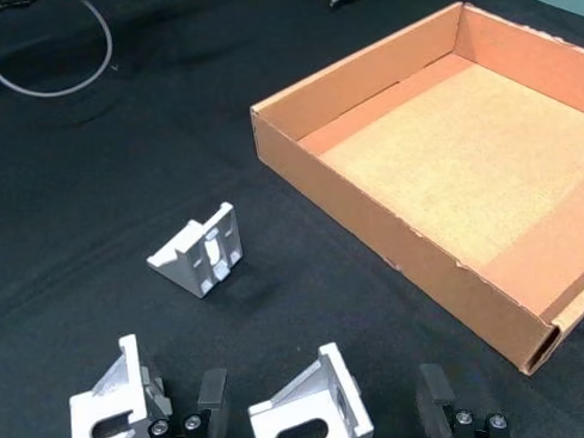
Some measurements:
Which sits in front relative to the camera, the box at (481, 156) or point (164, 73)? the box at (481, 156)
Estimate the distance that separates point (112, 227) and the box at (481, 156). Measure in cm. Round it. about 23 centimeters
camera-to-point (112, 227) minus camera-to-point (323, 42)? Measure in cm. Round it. about -13 centimeters
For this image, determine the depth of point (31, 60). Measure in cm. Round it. about 41 centimeters
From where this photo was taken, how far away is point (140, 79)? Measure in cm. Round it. about 38 centimeters
